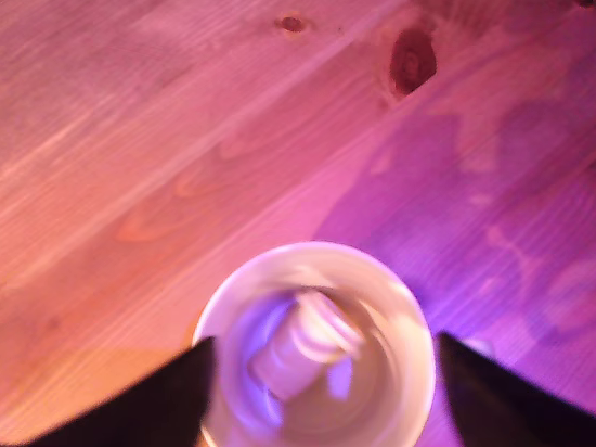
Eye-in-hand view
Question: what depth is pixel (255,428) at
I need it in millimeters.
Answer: 175mm

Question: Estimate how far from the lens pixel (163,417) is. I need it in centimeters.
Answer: 9.7cm

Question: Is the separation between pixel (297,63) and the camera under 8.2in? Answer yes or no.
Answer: no

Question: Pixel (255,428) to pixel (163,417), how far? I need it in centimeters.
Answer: 8.6cm

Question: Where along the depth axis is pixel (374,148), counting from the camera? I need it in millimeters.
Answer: 270mm

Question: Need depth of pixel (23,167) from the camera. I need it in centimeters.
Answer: 27.2cm

